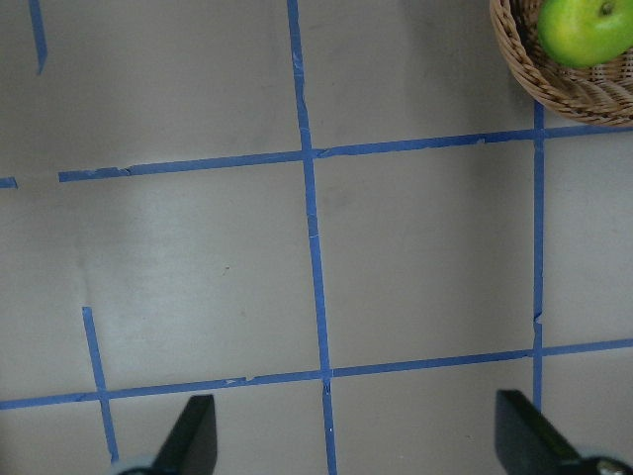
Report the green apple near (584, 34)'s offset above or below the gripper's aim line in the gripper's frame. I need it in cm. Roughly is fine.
20 cm up
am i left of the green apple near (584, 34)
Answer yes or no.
yes
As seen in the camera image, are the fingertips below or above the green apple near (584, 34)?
below
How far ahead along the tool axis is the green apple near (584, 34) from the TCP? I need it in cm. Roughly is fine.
24 cm
